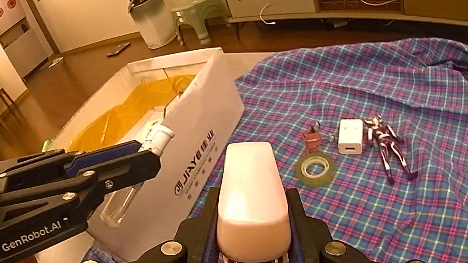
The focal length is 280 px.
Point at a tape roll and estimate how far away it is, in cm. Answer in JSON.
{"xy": [325, 177], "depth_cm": 31.3}
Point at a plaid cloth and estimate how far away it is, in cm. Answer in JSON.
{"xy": [467, 222], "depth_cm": 19.2}
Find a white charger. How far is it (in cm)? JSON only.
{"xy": [350, 139], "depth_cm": 32.6}
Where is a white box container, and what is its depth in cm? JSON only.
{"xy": [206, 114], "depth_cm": 35.7}
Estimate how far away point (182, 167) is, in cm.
31.5
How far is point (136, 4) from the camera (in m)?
2.142
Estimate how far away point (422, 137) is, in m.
0.299
